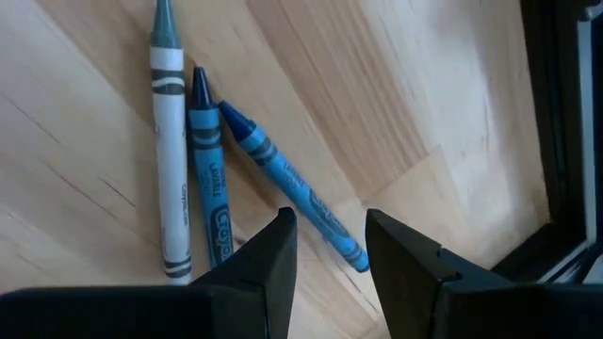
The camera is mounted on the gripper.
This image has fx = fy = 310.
The gripper is lined up with the blue crayon near (203, 113) once it moves 4.1 cm to the left and 4.0 cm up.
The z-distance from the camera to the blue crayon near (203, 113) is 8.8 cm.
